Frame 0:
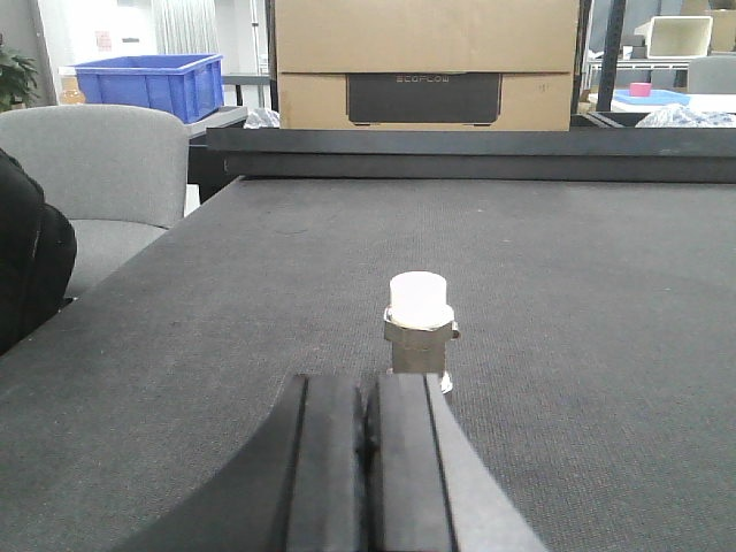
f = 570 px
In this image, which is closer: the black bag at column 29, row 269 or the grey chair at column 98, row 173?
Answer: The black bag
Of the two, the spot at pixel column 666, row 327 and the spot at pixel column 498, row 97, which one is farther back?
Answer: The spot at pixel column 498, row 97
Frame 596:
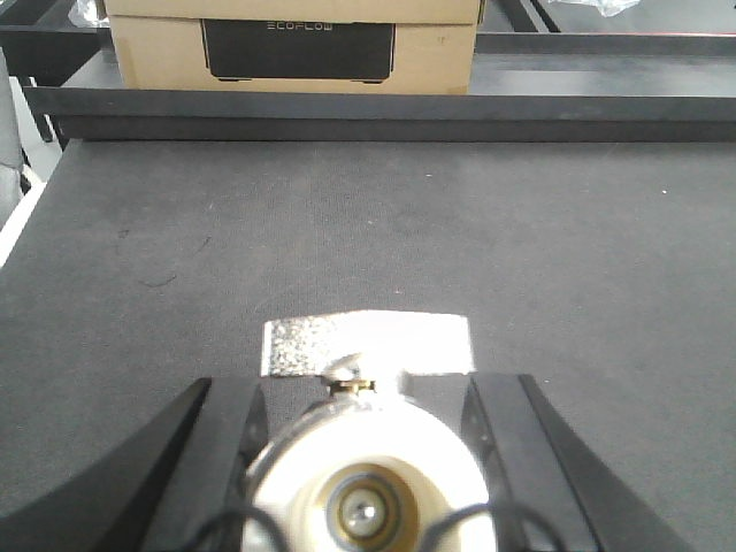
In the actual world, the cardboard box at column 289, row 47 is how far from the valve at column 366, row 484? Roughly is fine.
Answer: ~73 cm
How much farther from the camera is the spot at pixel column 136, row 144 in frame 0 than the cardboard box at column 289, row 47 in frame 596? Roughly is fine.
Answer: 50 cm
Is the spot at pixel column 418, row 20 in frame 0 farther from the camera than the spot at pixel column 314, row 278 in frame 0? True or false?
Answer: True
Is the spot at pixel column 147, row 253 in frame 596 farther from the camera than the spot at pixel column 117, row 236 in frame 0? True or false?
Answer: False
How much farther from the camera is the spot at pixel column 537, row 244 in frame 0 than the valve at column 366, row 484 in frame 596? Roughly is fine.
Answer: 54 cm
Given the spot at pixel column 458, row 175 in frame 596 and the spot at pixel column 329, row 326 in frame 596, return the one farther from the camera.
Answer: The spot at pixel column 458, row 175 in frame 596
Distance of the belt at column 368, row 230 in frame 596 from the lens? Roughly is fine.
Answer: ~70 cm
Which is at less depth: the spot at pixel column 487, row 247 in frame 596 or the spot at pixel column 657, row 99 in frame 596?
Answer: The spot at pixel column 487, row 247 in frame 596
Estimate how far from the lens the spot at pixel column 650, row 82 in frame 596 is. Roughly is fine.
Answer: ~87 cm
